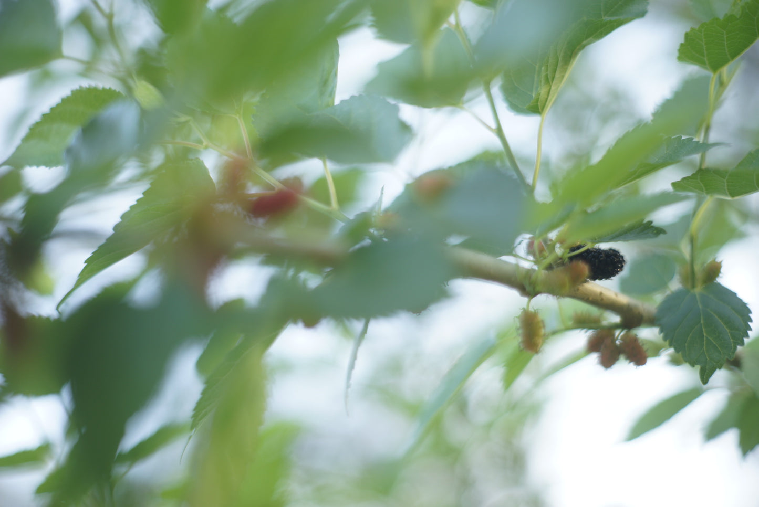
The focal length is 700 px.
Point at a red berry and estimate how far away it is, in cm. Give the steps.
Pixel: (274, 203)
Endpoints: (250, 210), (298, 197)
Size in the image = √((298 − 250)² + (210 − 197)²) = 50 px
Real size ≈ 1.8 cm
Distance from the camera = focal length × real size ÷ size in the image = 700 × 1.8 ÷ 50 = 25.2 cm
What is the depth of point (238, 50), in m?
0.15
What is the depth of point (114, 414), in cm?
14.3
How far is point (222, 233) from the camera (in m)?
0.18
